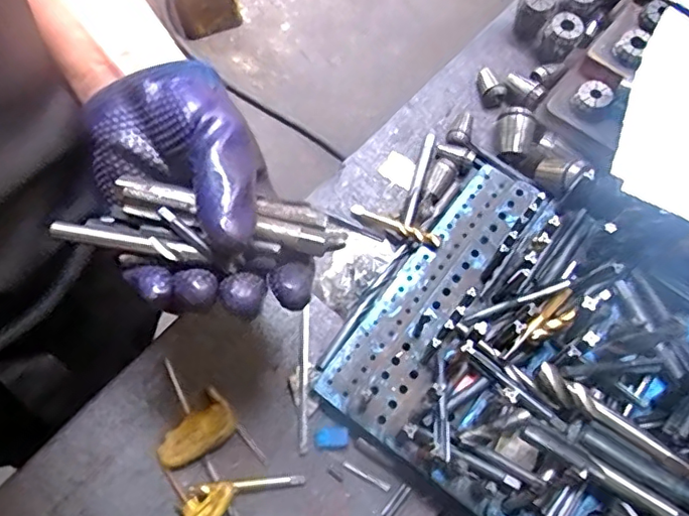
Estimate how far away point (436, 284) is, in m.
0.43
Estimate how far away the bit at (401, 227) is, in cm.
46.0
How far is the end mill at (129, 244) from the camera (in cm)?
28.7
